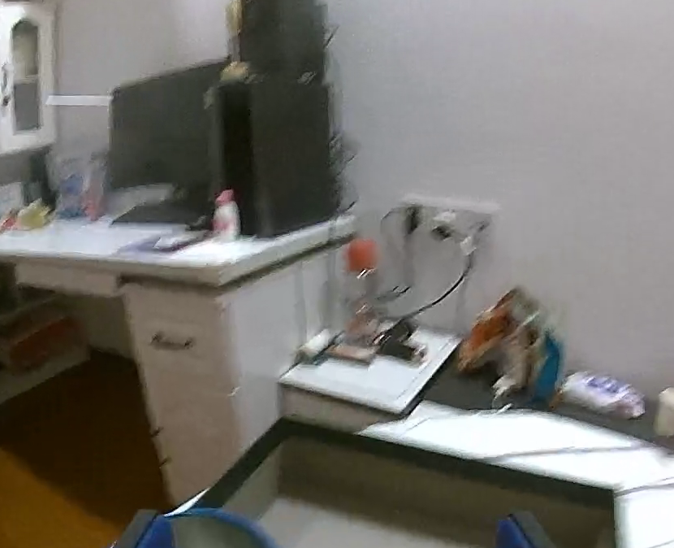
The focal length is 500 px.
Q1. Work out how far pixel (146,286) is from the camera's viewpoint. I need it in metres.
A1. 0.987

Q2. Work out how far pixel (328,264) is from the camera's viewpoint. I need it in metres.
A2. 1.225

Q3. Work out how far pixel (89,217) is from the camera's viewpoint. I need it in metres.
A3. 1.666

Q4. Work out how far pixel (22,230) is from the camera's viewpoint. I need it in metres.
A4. 1.612

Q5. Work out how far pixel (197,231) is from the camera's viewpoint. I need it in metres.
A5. 1.180

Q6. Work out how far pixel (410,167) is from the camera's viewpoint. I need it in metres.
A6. 1.214

